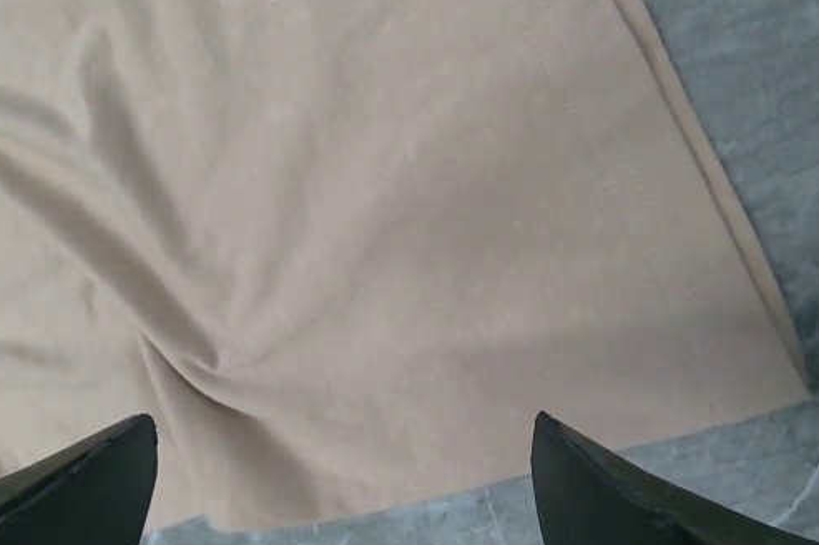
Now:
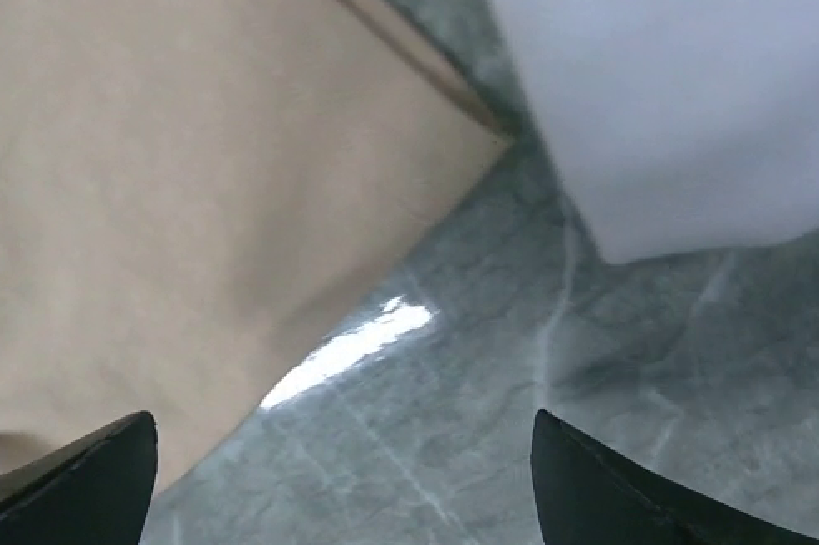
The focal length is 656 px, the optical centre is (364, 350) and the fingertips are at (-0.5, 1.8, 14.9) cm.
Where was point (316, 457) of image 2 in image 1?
[508, 543]
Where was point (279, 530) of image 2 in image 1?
out of view
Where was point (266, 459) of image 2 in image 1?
[463, 527]
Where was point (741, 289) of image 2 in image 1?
out of view
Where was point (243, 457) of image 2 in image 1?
[443, 517]
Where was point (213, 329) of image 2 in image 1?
[486, 418]
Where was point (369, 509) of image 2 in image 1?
out of view
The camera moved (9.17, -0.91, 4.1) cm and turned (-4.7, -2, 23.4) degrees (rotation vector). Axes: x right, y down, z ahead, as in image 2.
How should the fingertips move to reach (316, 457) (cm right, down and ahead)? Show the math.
In image 1: (508, 543)
Lens distortion: small
Without the rotation = (508, 543) rotated by (4.7, 2, -23.4) degrees = (583, 412)
Parallax in x = 583 − 316 = 267 px
Pixels from centre = 583 − 364 = 219 px
Depth = (focal length × move right − pixels from centre × move ahead) ÷ parallax = (656 × 9.17 − 219 × 4.1) ÷ 267 = (6015.52 − 897.9) ÷ 267 = 5117.62 ÷ 267 = 19.2 cm
Right of the camera = (x − centre x) × depth ÷ focal length = (316 − 364) × 19.2 ÷ 656 = -1.4 cm
Down from the camera = (y − centre y) × depth ÷ focal length = (457 − 350) × 19.2 ÷ 656 = 3.1 cm
From the fingertips = (right, down, depth) − fingertips = (-1.4, 3.1, 19.2) − (-0.5, 1.8, 14.9) = (-0.9, 1.3, 4.3) cm
Between the fingers? no
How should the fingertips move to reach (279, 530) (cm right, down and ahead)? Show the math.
In image 1: out of view, so can't triangulate
Estimated depth ≈ 20.9 cm
Right of the camera = (x − centre x) × depth ÷ focal length = (279 − 364) × 20.9 ÷ 656 = -2.7 cm
Down from the camera = (y − centre y) × depth ÷ focal length = (530 − 350) × 20.9 ÷ 656 = 5.7 cm
From the fingertips = (right, down, depth) − fingertips = (-2.7, 5.7, 20.9) − (-0.5, 1.8, 14.9) = (-2.2, 3.9, 6.0) cm
Between the fingers? no
